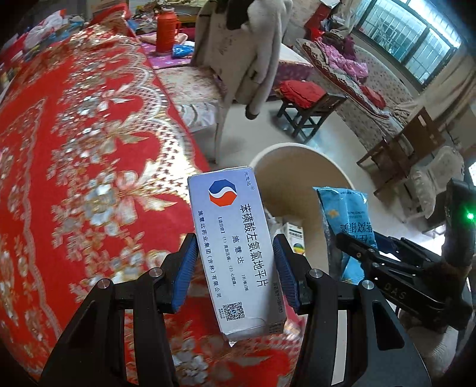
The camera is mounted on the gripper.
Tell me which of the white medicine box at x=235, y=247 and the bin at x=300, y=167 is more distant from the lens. The more distant is the bin.
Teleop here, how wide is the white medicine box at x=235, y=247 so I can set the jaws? The white medicine box at x=235, y=247: about 4.5 centimeters.
